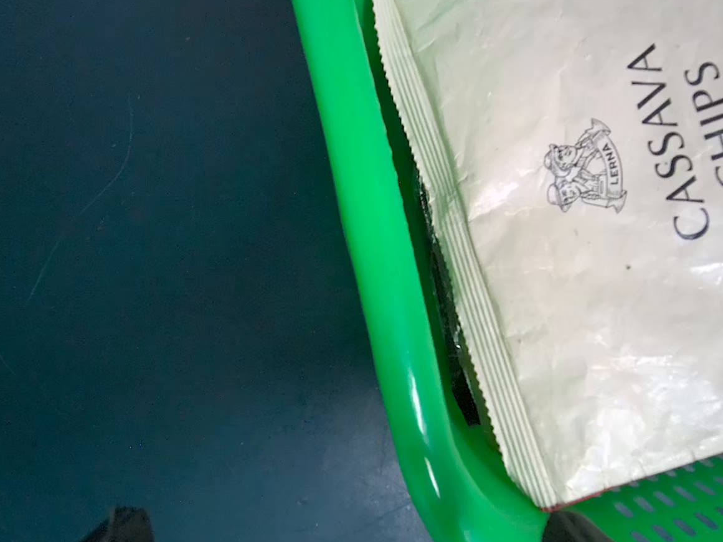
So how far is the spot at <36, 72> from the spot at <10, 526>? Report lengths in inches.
8 in

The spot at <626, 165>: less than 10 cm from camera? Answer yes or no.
no

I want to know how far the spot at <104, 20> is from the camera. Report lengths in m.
0.21 m

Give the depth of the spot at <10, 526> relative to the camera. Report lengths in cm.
19 cm

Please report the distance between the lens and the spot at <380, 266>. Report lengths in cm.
12 cm

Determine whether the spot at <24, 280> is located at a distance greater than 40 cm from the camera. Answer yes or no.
no

